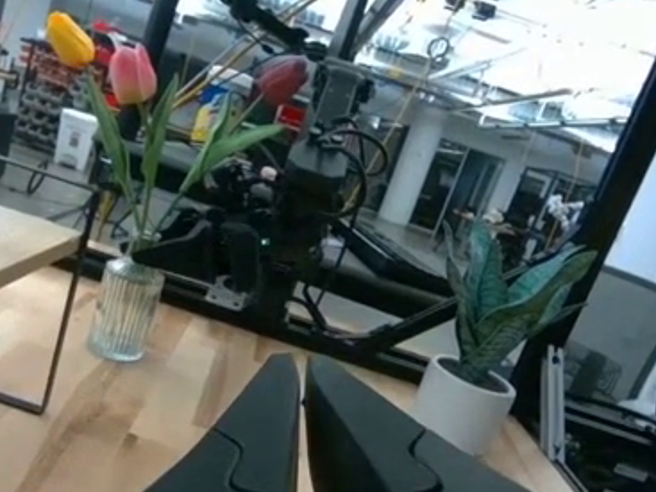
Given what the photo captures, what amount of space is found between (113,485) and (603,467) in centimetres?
71.0

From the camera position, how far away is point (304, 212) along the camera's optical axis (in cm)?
59.5

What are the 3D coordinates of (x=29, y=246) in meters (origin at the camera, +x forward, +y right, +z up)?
(0.339, -0.185, 0.000)

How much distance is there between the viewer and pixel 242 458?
6.4cm

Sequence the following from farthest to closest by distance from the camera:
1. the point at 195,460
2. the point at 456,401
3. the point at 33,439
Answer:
1. the point at 456,401
2. the point at 33,439
3. the point at 195,460

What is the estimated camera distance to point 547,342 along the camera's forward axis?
787 millimetres

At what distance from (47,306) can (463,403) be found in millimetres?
460

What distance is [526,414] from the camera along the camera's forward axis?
2.601ft

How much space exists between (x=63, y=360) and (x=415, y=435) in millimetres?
495

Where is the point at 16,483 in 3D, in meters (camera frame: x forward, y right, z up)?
(0.325, -0.191, -0.146)

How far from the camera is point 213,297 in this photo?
2.552 ft

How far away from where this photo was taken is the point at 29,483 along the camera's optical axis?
32.9 cm

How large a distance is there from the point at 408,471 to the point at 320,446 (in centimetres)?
2.6

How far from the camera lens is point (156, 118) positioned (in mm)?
521

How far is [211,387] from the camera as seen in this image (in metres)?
0.546

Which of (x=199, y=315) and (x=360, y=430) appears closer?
(x=360, y=430)

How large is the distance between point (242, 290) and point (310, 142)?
6.73 inches

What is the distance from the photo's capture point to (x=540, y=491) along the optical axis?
0.620 meters

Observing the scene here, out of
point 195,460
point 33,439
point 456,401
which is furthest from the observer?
point 456,401

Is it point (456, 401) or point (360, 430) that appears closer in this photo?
point (360, 430)

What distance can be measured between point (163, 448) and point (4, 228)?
19.9 cm

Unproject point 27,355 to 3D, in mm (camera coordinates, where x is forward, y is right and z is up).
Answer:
(478, -266, -96)

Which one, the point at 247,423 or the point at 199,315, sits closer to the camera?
the point at 247,423
